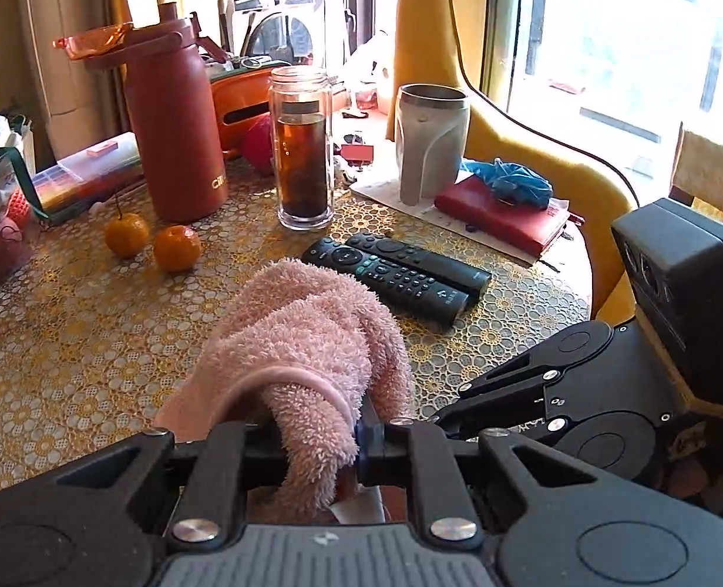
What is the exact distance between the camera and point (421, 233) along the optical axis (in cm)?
51.1

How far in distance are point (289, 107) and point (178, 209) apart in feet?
0.67

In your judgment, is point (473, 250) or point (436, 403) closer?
point (436, 403)

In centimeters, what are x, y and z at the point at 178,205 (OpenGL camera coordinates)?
(-22.5, 11.0, -50.4)

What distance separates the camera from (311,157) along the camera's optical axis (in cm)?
45.1

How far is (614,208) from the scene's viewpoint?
0.86m

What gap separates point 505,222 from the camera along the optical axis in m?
0.50

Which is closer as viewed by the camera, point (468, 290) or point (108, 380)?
point (108, 380)

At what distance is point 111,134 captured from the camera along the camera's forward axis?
1.48 meters

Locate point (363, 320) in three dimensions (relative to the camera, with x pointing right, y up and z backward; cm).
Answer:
(0.1, -0.9, -14.9)

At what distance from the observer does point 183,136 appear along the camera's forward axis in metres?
0.46

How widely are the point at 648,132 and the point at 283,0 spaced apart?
2.28 meters

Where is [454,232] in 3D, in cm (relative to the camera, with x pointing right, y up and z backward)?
(11.1, 7.2, -51.3)

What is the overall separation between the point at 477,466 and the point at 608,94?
113.72 inches

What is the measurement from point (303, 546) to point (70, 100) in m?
1.89

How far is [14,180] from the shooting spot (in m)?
0.40

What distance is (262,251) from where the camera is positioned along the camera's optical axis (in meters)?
0.47

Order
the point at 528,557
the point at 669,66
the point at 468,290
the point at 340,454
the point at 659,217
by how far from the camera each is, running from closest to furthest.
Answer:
the point at 528,557 → the point at 340,454 → the point at 659,217 → the point at 468,290 → the point at 669,66

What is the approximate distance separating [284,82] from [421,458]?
0.41 meters

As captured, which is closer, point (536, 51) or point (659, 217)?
point (659, 217)

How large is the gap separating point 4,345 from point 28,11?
160.7 centimetres

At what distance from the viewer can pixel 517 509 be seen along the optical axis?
6.6 cm

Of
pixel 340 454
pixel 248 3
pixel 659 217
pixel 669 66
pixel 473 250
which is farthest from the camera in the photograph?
pixel 669 66
